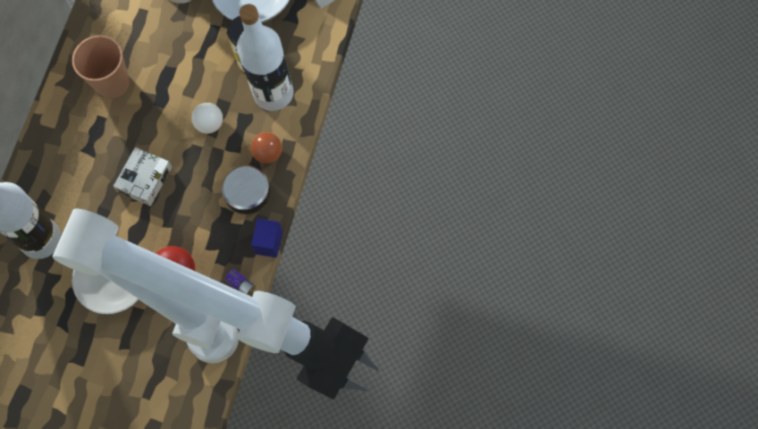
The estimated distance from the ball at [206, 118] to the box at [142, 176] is 0.16m.
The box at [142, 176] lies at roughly 2.03m from the camera.
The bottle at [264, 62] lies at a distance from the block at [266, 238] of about 0.30m.
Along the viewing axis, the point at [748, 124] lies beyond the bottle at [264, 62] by 1.12m.
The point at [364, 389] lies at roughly 1.79m from the camera.
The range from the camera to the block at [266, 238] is 1.95m.
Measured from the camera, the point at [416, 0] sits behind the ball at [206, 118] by 1.17m.
